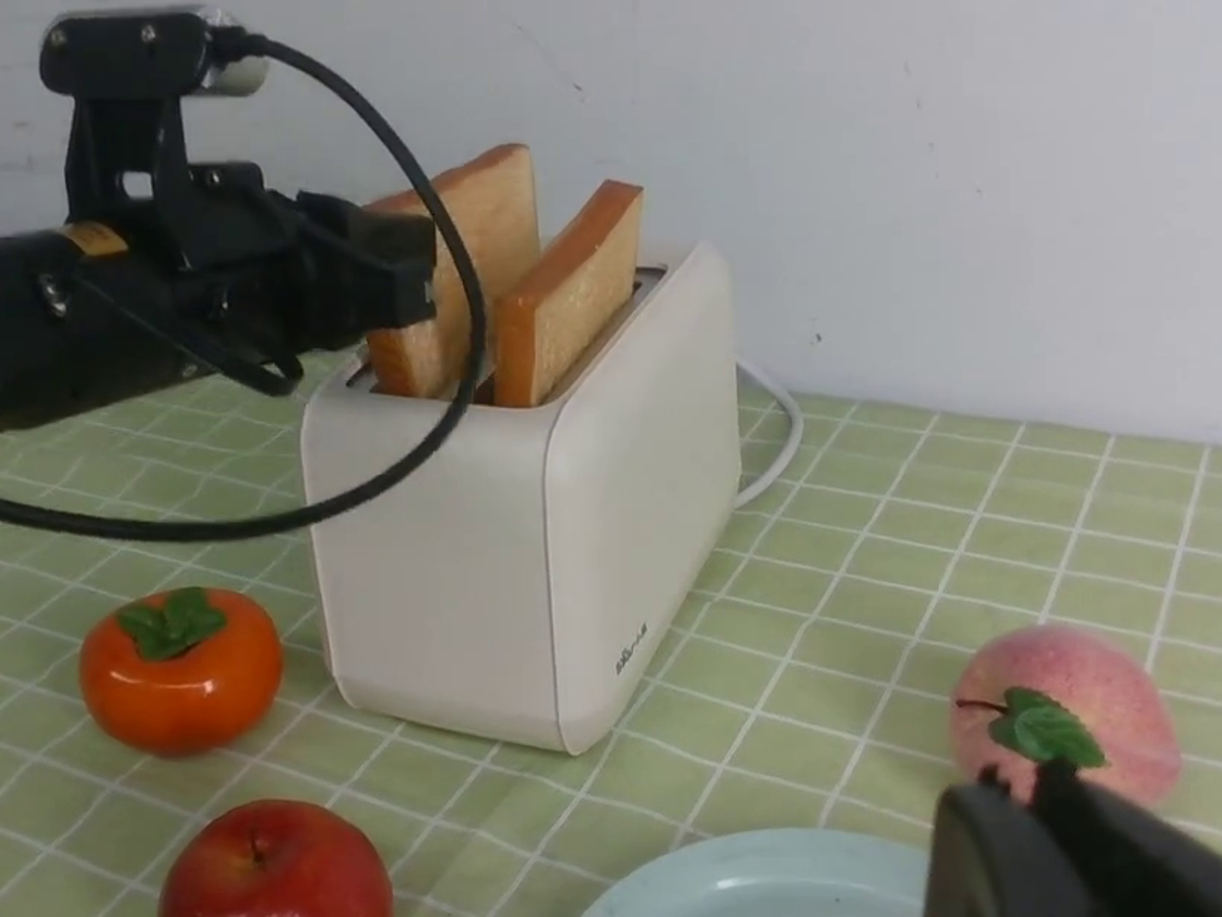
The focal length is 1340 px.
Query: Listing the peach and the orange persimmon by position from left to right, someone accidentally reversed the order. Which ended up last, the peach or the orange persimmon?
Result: The orange persimmon.
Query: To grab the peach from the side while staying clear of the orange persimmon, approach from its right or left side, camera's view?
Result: Right.
